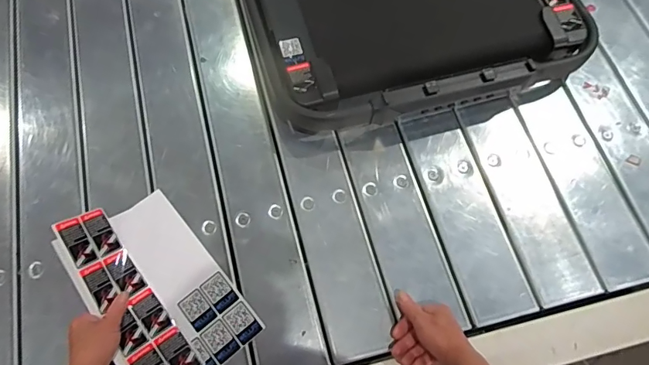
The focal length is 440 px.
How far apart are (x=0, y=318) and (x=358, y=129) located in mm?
588

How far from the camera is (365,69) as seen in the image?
0.72 meters

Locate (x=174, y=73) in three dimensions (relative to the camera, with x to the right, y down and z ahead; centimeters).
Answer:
(-26.3, -19.0, 75.9)

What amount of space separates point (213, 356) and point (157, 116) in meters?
0.40

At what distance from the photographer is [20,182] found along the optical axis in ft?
2.18

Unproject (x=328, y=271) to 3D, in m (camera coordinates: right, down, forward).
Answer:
(0.004, 0.129, 0.639)

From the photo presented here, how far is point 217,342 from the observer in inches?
23.12

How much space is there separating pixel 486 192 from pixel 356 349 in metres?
0.31

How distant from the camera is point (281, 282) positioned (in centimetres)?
62.6

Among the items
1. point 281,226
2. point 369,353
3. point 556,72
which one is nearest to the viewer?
point 369,353

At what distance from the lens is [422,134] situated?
735 mm

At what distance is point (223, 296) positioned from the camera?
1.999 ft

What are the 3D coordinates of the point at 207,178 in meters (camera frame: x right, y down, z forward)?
(-0.184, -0.006, 0.684)

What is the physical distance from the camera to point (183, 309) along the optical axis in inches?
23.60

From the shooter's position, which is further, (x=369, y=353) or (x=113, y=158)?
(x=113, y=158)

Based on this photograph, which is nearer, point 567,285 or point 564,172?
point 567,285

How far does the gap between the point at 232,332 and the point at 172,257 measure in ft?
0.45

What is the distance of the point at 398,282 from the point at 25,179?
593mm

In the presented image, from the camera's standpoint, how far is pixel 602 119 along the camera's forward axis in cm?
77.3

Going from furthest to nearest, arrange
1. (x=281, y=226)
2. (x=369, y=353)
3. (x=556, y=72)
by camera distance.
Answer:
(x=556, y=72) > (x=281, y=226) > (x=369, y=353)

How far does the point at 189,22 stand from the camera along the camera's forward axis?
0.80 meters

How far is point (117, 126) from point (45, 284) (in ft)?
0.88
